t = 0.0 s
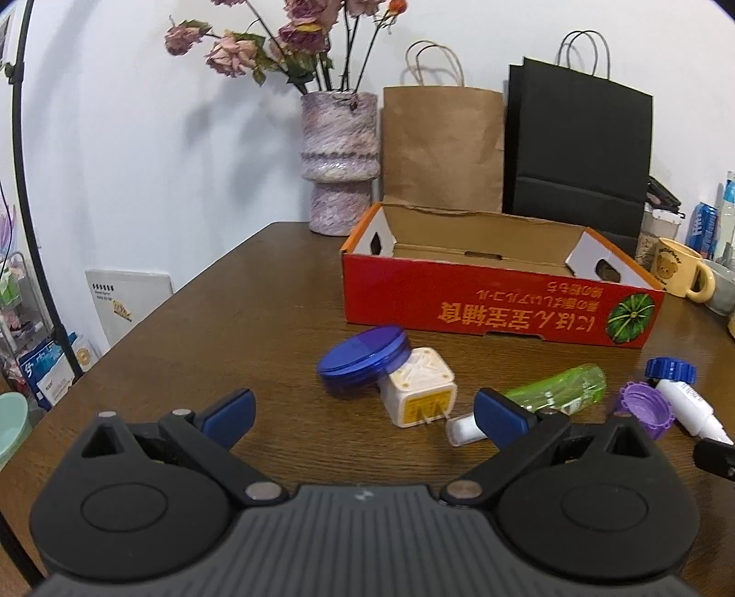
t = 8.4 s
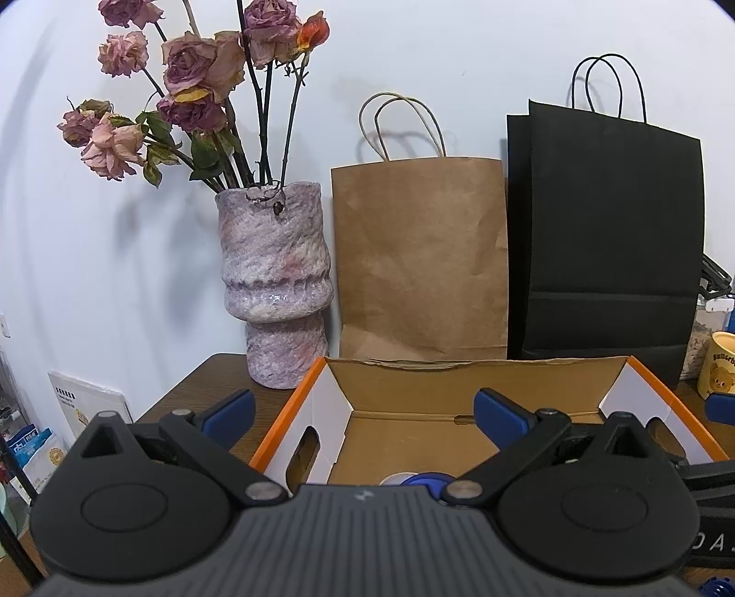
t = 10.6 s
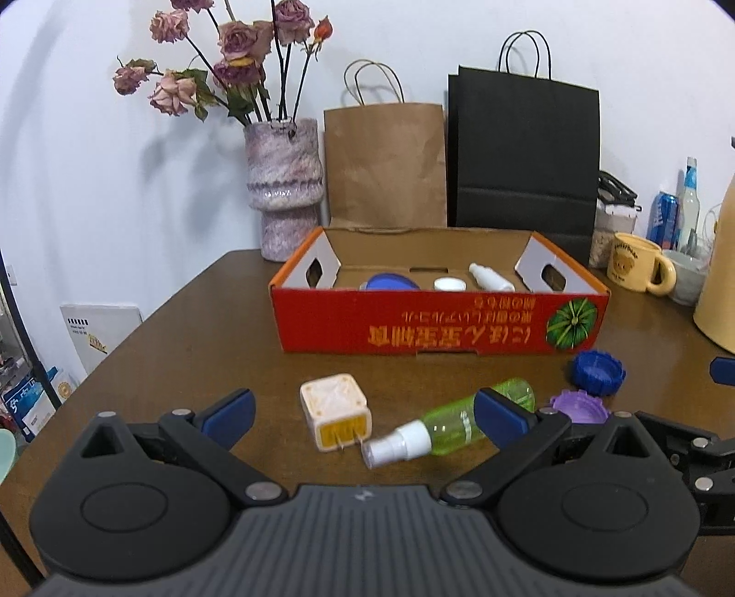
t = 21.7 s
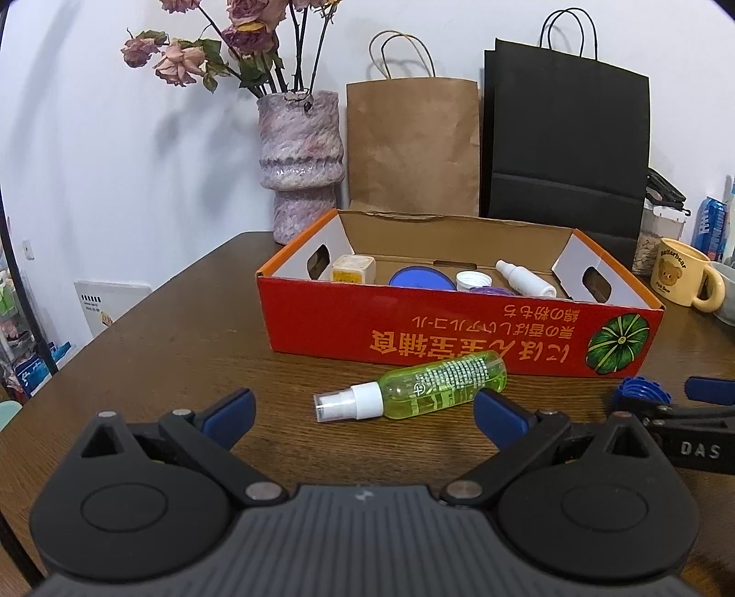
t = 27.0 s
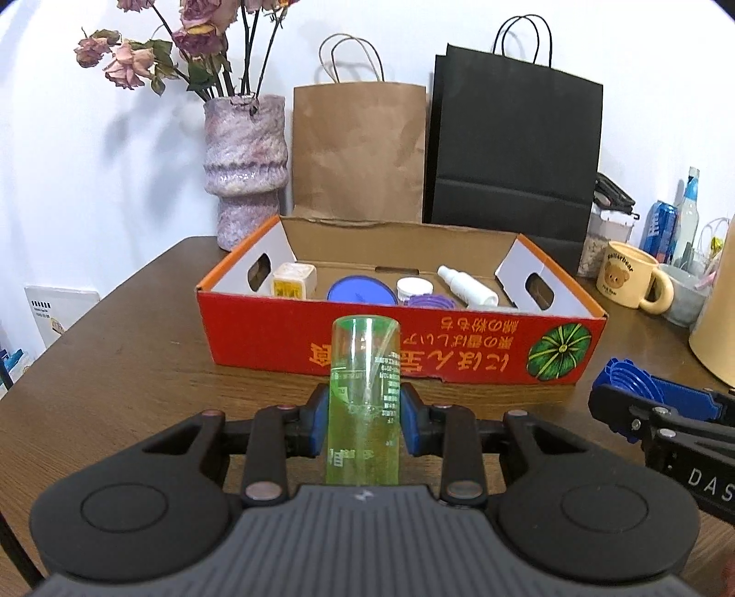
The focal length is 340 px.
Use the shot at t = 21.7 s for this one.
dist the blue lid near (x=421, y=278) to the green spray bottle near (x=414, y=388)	5.6 inches
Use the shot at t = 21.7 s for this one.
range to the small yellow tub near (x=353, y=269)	13.9 inches
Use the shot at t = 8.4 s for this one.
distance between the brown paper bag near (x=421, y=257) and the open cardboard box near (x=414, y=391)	5.8 inches
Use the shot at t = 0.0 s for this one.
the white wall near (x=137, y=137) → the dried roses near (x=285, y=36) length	21.7 inches
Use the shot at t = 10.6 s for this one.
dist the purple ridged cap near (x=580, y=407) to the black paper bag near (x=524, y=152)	16.1 inches
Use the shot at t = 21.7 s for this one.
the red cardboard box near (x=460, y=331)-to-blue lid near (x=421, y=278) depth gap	3.4 inches
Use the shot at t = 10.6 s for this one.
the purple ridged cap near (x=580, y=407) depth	8.4 inches
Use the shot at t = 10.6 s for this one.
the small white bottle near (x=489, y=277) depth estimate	16.9 inches
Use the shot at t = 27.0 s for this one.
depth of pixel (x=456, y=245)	17.3 inches
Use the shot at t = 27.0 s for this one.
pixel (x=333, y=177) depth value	19.3 inches
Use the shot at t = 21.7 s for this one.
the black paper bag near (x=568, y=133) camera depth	14.4 inches
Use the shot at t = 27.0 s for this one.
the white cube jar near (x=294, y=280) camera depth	13.7 inches
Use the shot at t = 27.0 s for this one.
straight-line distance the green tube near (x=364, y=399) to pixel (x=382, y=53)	21.5 inches
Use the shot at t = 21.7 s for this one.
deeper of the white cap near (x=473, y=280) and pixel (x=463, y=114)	pixel (x=463, y=114)
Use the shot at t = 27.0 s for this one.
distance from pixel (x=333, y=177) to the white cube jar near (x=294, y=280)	8.7 inches
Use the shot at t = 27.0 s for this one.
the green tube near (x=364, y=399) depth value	5.1 inches
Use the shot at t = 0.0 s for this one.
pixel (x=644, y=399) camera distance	7.5 inches
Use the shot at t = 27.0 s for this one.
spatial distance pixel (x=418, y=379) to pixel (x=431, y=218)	10.7 inches
